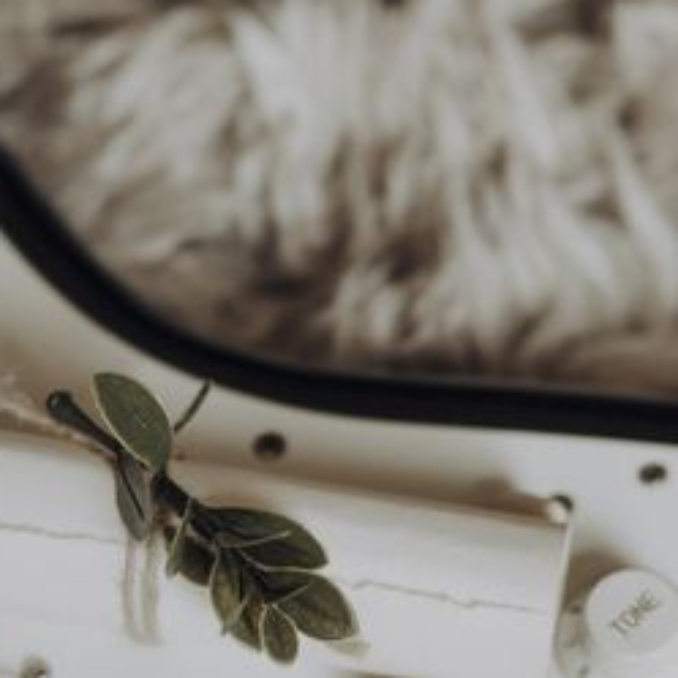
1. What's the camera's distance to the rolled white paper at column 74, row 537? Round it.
Approx. 66 centimeters.
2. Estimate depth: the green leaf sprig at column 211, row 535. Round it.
Approx. 65 centimeters.
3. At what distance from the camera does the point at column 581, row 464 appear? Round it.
Approx. 68 centimeters.
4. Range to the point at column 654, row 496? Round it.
Approx. 68 centimeters.
